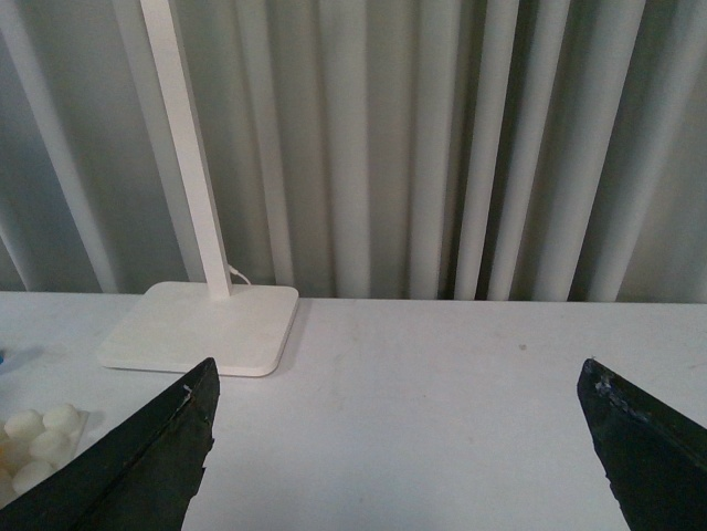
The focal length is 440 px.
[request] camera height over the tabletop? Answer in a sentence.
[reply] The lens's height over the tabletop is 0.331 meters.
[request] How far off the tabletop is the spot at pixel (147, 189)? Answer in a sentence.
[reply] Measured up from the tabletop, the spot at pixel (147, 189) is at 0.136 meters.
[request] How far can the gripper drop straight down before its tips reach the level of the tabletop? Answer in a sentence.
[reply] The tool tip's height over the tabletop is 0.262 meters.
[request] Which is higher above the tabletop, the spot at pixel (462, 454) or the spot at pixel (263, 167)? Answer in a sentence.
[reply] Of the spot at pixel (462, 454) and the spot at pixel (263, 167), the spot at pixel (263, 167) is higher.
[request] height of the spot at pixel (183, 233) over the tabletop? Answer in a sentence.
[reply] Relative to the tabletop, the height of the spot at pixel (183, 233) is 0.083 meters.
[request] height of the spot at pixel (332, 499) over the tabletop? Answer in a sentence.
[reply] The spot at pixel (332, 499) is 0.000 meters above the tabletop.
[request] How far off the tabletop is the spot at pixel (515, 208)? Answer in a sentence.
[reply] Measured up from the tabletop, the spot at pixel (515, 208) is at 0.132 meters.
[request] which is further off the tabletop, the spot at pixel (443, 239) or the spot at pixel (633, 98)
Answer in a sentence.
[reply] The one that's higher is the spot at pixel (633, 98).
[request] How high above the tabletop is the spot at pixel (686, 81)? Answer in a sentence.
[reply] Measured up from the tabletop, the spot at pixel (686, 81) is at 0.277 meters.
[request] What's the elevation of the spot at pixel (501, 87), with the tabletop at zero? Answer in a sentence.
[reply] Relative to the tabletop, the height of the spot at pixel (501, 87) is 0.270 meters.
